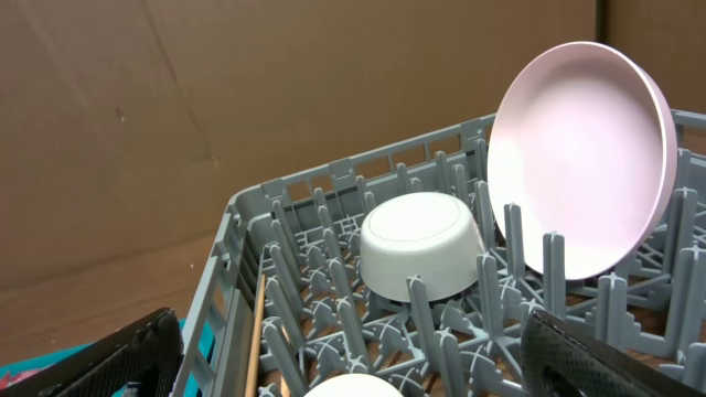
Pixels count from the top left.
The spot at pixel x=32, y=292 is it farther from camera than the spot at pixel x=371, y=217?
Yes.

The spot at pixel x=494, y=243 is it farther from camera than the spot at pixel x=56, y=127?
No.

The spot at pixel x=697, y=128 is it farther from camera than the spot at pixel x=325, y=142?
No.

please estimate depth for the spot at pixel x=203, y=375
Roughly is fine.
Roughly 24 cm.

